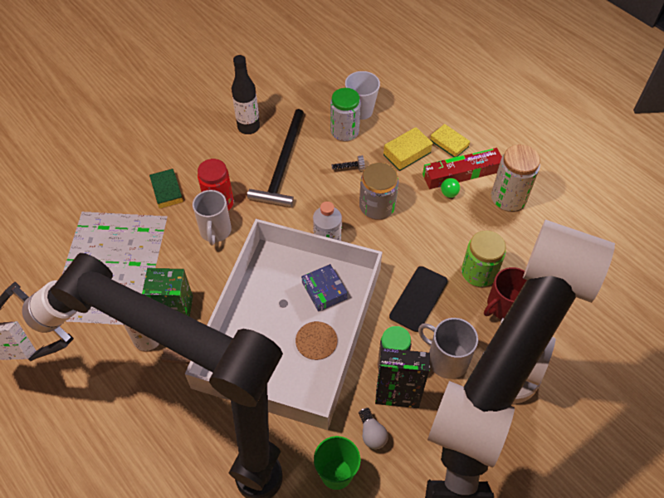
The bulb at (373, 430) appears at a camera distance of one hundred forty-one centimetres.
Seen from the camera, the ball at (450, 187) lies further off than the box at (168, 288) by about twenty-four centimetres.
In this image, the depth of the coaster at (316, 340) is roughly one hundred fifty-six centimetres.
